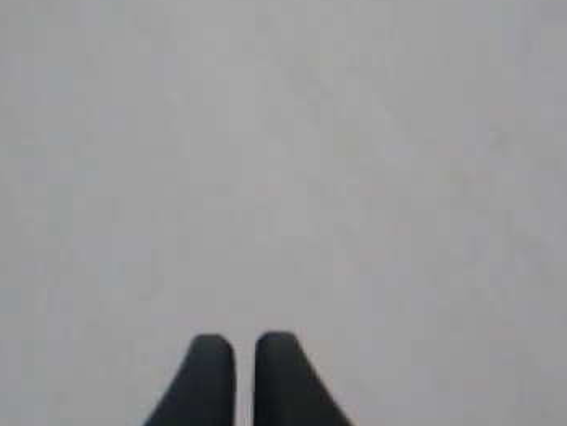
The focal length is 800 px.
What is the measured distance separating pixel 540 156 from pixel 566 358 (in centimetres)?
7.4

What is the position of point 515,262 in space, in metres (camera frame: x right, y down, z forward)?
(0.081, 0.017, 0.286)

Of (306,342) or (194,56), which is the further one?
(194,56)

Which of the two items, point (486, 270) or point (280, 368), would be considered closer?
point (280, 368)

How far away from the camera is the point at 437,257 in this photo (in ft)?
0.959

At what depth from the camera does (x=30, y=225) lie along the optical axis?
327mm

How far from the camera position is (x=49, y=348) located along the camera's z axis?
11.98 inches

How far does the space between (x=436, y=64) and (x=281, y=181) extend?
79mm

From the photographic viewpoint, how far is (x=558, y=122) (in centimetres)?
30.5

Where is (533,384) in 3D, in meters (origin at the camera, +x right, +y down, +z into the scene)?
(0.082, 0.056, 0.270)

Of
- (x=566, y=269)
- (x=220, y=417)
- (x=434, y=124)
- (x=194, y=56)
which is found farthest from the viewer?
(x=194, y=56)

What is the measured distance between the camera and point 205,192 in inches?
12.55

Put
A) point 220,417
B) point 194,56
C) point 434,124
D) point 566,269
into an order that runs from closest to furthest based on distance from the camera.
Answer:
point 220,417, point 566,269, point 434,124, point 194,56

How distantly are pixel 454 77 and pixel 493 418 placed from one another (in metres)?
0.131

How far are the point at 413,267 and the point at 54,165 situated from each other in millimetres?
156

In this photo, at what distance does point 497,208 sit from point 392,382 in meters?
0.074

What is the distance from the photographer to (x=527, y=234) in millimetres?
290

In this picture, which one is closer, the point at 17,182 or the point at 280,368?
the point at 280,368

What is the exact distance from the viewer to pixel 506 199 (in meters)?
0.296

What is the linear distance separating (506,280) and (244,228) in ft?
0.319

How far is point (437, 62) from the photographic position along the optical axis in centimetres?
32.4

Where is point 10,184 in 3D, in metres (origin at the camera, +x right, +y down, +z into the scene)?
(-0.116, -0.012, 0.337)

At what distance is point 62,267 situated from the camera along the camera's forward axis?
31.7cm
